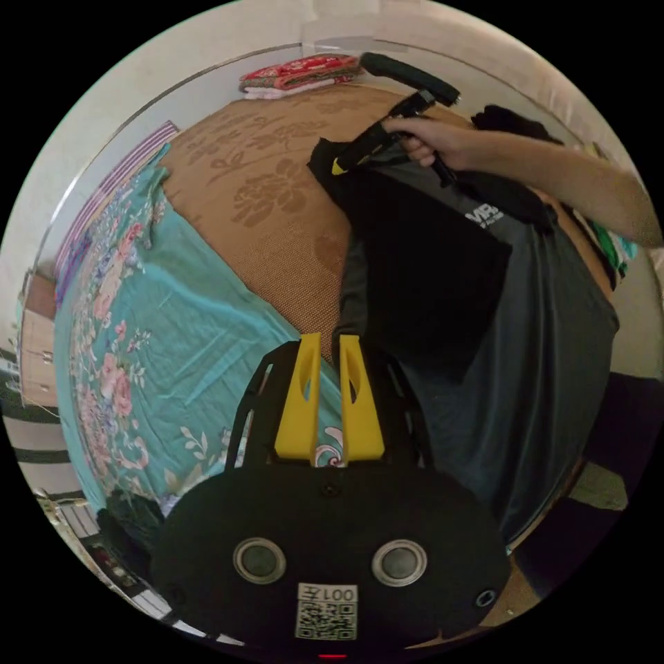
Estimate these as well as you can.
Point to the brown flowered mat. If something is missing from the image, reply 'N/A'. (278,208)
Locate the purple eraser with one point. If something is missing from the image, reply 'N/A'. N/A
